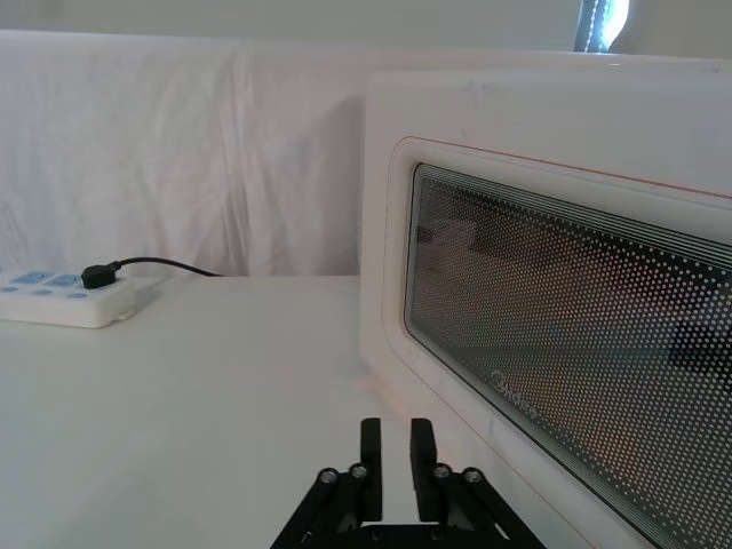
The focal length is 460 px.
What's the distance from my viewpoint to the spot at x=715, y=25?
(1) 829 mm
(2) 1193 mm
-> 1
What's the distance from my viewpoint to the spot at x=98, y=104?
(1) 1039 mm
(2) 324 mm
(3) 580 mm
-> 3
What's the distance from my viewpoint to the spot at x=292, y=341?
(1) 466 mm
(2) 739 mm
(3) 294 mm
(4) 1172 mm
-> 1
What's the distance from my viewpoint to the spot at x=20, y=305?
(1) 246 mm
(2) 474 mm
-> 2
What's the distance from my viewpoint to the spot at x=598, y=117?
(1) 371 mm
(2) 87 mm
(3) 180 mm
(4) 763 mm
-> 3
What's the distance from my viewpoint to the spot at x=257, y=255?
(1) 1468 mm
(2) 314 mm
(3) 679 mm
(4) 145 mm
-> 3
